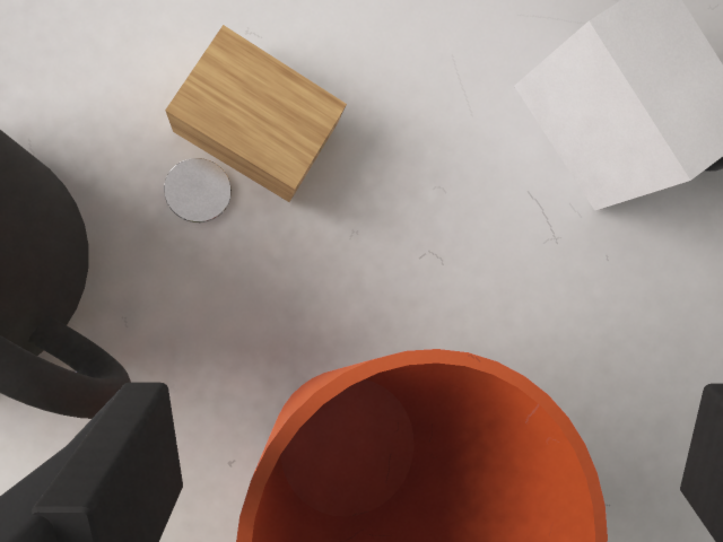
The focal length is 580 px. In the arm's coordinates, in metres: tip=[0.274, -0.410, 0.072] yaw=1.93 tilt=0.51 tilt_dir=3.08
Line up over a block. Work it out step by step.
Block: pixel (254, 113)
Going straight down, the gripper lands at: (335, 379)
Gap right in the picture ≈ -0.030 m
Gap up in the picture ≈ 0.093 m
Picture right, in the arm's axes = (cos(yaw), sin(yaw)) = (cos(1.93), sin(1.93)) = (-0.352, 0.936)
Picture up, in the arm's axes = (-sin(yaw), cos(yaw)) = (-0.936, -0.352)
Move = gap right * picture right + gap up * picture up = -0.030 * (-0.352, 0.936) + 0.093 * (-0.936, -0.352) = (-0.076, -0.061) m
Target = tip + move = (0.274, -0.410) + (-0.076, -0.061) = (0.198, -0.471) m
Distance to move = sqrt((-0.076)^2 + (-0.061)^2) = 0.097 m
Lined up already (within 0.02 m)? 0.097 >= 0.02, so no
